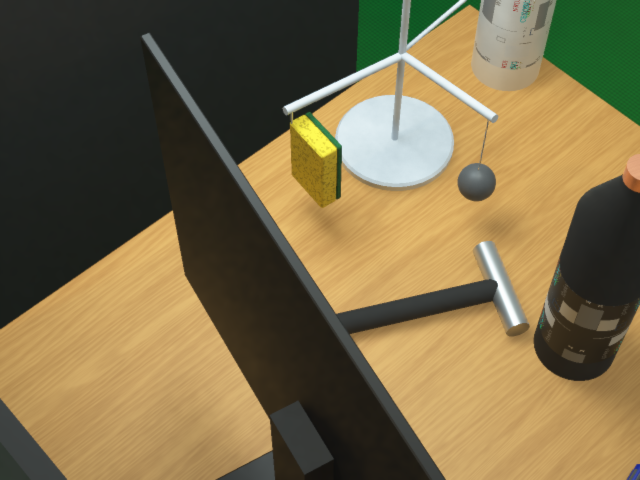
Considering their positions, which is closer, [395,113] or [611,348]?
[611,348]

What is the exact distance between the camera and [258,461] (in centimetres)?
110.3

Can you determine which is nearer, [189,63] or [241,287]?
[241,287]

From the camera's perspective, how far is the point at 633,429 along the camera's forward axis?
113.4cm

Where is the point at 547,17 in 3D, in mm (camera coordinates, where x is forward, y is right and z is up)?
(1307, 271, 265)

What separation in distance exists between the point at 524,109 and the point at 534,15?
0.439 ft

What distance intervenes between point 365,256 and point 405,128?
18.6 centimetres

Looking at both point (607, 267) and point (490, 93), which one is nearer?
point (607, 267)

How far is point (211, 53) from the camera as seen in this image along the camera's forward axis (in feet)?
5.018

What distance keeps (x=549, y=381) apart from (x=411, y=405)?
0.493 feet

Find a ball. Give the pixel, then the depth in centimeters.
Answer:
[476,182], 120.0 centimeters

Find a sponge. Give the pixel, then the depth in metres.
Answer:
(316, 159), 1.161 metres

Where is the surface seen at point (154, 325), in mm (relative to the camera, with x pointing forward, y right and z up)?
(1203, -181, -94)

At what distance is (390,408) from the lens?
0.644 meters

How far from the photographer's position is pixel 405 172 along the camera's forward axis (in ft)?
4.280

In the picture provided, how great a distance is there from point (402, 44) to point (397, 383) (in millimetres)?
366

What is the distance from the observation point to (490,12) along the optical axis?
4.295 ft

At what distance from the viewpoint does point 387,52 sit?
2.437m

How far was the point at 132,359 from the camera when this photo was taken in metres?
1.179
